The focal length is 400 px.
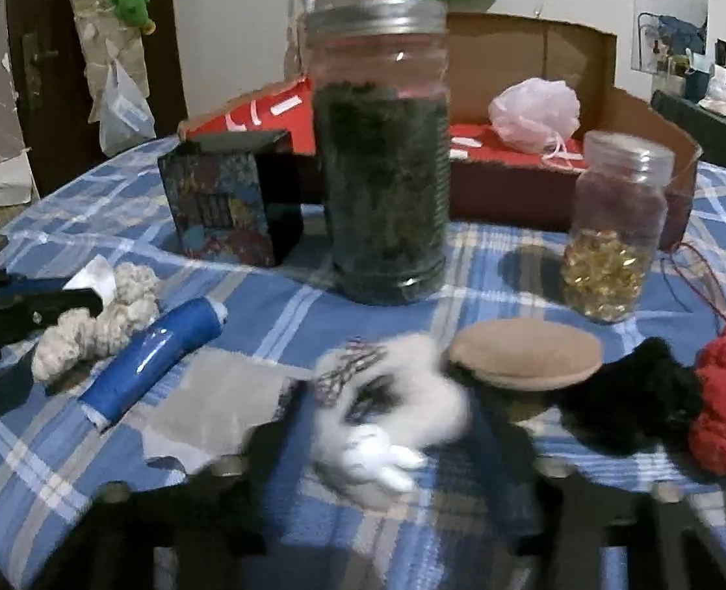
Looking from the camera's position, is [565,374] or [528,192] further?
[528,192]

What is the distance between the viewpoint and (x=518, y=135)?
33.2 cm

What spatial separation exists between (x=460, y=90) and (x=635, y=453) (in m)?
0.42

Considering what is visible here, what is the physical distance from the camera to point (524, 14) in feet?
3.13

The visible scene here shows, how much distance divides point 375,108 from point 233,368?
0.350ft

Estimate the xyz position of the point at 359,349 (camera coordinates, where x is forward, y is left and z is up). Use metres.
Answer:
(0.135, 0.001, -0.019)

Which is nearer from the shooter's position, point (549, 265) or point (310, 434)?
point (310, 434)

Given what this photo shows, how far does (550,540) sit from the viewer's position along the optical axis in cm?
5.4

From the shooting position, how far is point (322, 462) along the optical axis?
10.5 centimetres

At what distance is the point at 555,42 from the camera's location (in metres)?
0.34

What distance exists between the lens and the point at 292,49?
123.7 cm

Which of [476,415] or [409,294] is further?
[409,294]

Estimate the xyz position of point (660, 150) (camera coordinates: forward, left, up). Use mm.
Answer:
(121, -121, 59)

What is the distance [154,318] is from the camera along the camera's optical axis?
170 mm

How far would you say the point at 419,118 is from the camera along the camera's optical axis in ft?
0.44

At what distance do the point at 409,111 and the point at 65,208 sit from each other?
415 mm

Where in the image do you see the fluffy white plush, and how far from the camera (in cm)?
(387, 405), 11.5 cm

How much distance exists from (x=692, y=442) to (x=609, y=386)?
0.04 m
